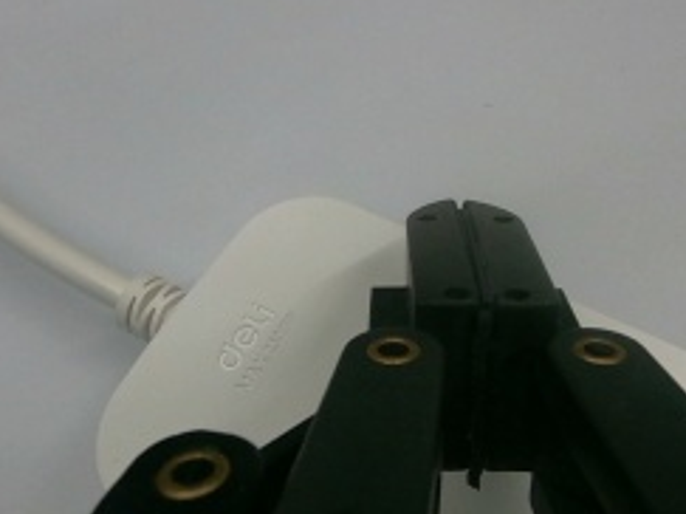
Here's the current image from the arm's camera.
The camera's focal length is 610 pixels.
A straight line from the strip located at 241,354 to the spot at pixel 230,120 would be 9 centimetres long.
Between the spot at pixel 534,7 and the strip located at 241,354, the one that comes first in depth is the strip located at 241,354.
The distance from the spot at pixel 15,125 to the spot at pixel 574,362 is 17 centimetres.
The spot at pixel 49,168 is more remote from the camera than the spot at pixel 523,461 by 9 centimetres.
